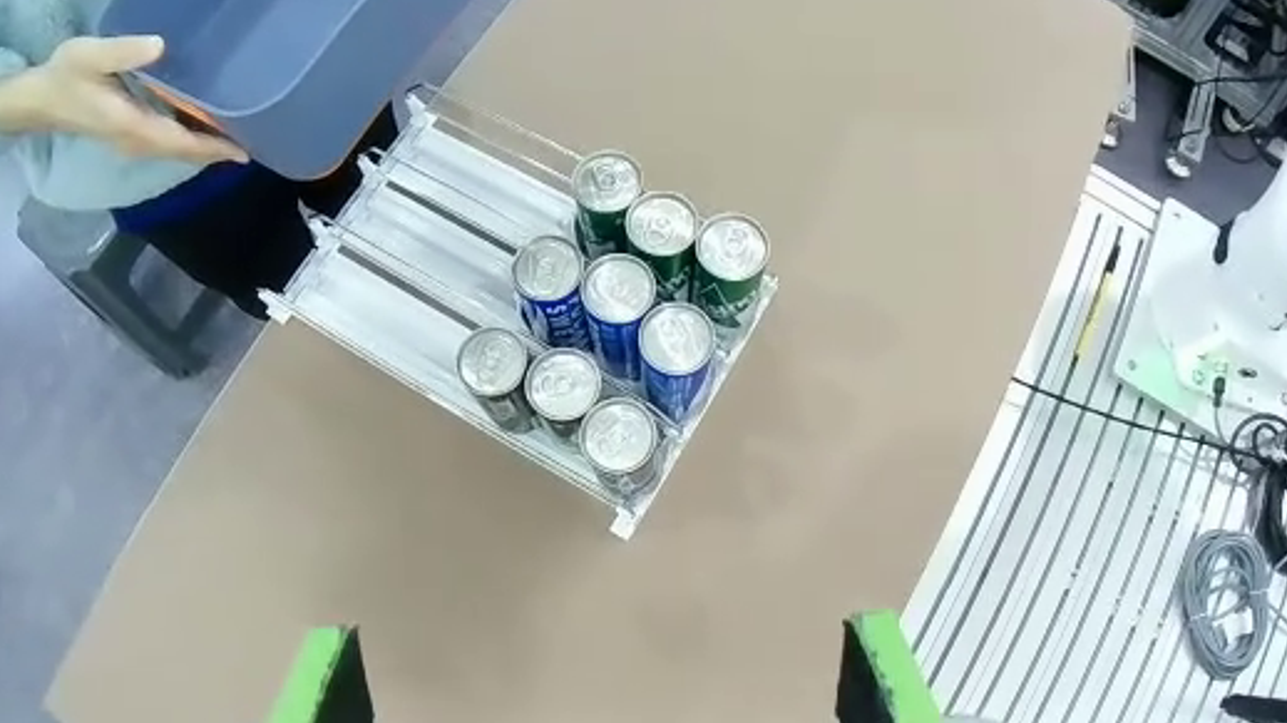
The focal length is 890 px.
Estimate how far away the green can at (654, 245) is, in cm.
61.6
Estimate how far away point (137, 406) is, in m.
1.726
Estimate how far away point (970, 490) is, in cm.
81.3
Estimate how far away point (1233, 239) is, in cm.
70.7
